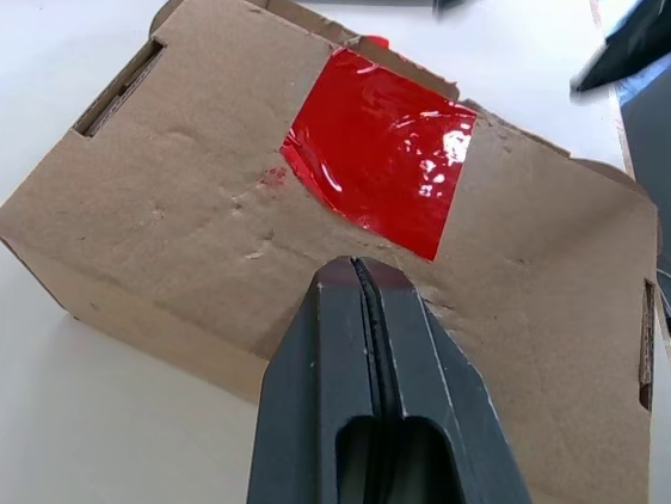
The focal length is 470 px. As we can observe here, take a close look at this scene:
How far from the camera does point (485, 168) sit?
0.426ft

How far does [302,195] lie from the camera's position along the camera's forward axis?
0.366 ft

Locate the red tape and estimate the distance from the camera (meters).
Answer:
[382,151], 0.122 meters

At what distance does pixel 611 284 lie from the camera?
0.12m

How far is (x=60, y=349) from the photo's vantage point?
0.11 metres

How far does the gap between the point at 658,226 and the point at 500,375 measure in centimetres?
7.5

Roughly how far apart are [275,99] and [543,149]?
0.08 meters

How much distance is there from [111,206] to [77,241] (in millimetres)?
10

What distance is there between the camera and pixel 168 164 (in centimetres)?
10.5

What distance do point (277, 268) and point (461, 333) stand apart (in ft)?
0.14

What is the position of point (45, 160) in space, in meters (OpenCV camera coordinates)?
(-0.064, -0.020, 0.100)

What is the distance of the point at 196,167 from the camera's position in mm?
107

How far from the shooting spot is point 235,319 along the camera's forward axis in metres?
0.10

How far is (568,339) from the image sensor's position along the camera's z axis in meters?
0.11

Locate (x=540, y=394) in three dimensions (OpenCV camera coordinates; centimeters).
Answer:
(4.6, 3.2, 10.6)
